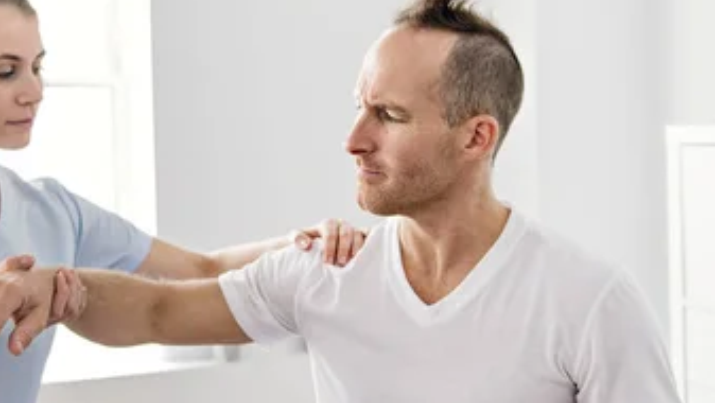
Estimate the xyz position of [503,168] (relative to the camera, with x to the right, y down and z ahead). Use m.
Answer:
(0.36, -0.08, 3.75)

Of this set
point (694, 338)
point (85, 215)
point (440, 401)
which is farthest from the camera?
point (694, 338)

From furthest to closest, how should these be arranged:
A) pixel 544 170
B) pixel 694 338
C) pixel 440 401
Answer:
pixel 544 170 > pixel 694 338 > pixel 440 401

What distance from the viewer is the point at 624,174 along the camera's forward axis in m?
3.73

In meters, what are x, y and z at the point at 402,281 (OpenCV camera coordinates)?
(0.05, 0.10, 1.85)

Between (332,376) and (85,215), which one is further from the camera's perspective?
(85,215)

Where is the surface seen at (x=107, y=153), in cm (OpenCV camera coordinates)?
(-62, -12, 367)

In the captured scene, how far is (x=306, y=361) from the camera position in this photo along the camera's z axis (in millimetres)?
3656

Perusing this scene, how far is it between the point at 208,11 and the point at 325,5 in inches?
12.0

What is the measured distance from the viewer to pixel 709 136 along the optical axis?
2.96m

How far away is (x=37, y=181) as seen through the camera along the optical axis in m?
2.19

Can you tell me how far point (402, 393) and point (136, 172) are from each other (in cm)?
195

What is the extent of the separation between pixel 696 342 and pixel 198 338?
54.1 inches

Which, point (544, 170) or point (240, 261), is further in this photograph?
point (544, 170)

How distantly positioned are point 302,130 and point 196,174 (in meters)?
0.30

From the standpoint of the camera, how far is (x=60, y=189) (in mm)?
2212

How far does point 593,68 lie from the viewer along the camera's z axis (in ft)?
12.0

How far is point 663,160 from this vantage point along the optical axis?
3.75 metres

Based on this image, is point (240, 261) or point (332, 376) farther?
point (240, 261)

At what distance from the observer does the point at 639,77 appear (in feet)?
12.2

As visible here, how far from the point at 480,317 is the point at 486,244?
0.36 feet

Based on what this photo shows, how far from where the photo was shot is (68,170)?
12.0 feet

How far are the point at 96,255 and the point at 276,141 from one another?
1.35 m
